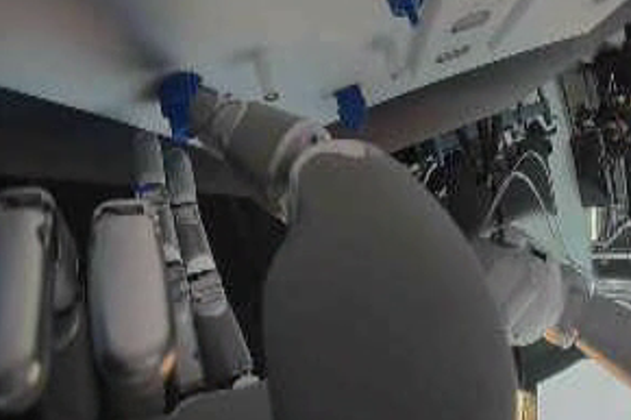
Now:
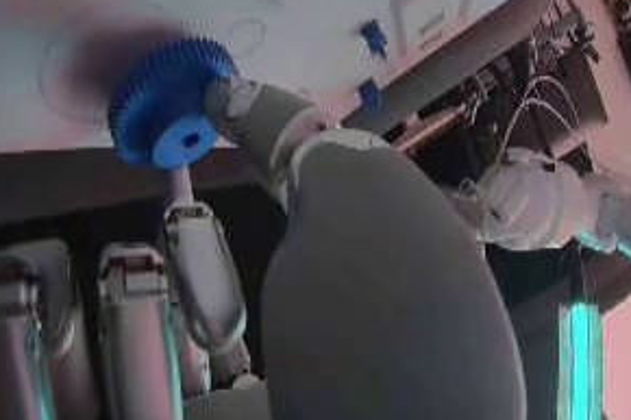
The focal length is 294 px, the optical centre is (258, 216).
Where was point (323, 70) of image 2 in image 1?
[298, 28]
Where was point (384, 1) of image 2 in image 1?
out of view
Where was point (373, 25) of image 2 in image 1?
out of view
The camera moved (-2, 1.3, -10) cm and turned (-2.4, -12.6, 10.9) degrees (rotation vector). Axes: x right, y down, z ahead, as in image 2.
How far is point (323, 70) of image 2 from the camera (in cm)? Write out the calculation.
Same point in image 1: (298, 28)
Lens distortion: too large to triangulate
Depth by eye ≈ 21.0 cm
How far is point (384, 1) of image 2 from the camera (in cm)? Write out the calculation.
Same point in image 1: out of view, so can't triangulate
Depth by eye ≈ 15.5 cm
